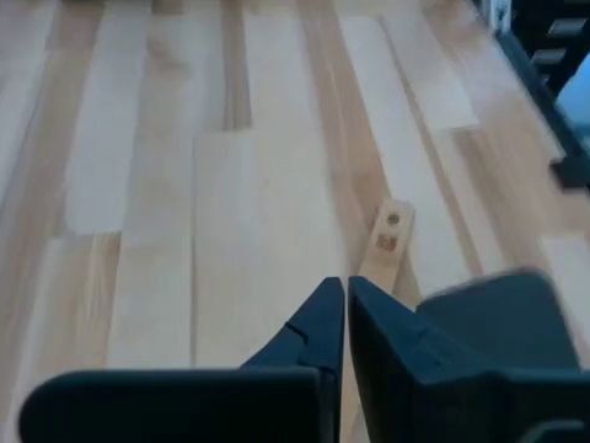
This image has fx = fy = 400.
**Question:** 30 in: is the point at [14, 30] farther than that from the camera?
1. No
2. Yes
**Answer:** 1. No

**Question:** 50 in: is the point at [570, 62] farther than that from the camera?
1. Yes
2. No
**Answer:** 2. No

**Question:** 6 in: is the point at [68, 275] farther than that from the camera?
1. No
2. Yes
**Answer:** 2. Yes

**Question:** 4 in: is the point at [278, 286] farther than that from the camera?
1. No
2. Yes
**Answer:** 2. Yes

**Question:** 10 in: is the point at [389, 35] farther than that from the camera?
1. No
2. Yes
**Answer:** 2. Yes

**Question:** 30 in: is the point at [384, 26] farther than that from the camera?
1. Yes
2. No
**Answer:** 2. No

